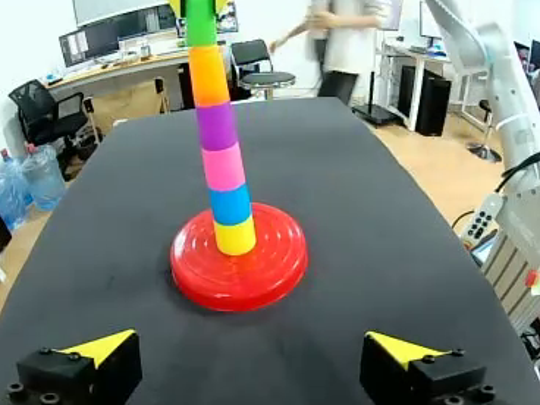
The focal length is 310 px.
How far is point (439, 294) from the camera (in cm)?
31.6
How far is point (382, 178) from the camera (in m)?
0.52
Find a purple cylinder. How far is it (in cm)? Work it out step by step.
Pixel: (216, 121)
Opposite edges: (198, 129), (234, 124)
Apparent size = √((234 − 198)² + (129 − 124)²) = 36 px
Physical size ≈ 3.4 cm
Depth = focal length × physical size ÷ apparent size = 310 × 3.4 ÷ 36 = 29.3 cm
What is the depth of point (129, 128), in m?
0.83
